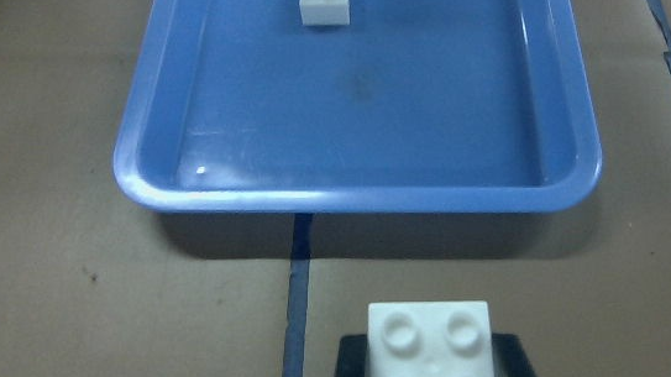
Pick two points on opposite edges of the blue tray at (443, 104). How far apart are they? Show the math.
Physical span ~ 26.2 cm
Edges: (145, 39), (576, 39)
Apparent span = 576 - 145 = 431 px
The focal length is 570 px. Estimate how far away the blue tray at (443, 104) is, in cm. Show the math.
Depth = focal length * physical span / apparent span = 570 * 26.2 / 431 = 34.6 cm
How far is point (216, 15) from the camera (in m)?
0.398
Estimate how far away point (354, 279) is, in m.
0.304
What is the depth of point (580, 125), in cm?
31.5
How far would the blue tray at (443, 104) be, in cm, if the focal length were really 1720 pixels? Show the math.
Depth = focal length * physical span / apparent span = 1720 * 26.2 / 431 = 104.6 cm
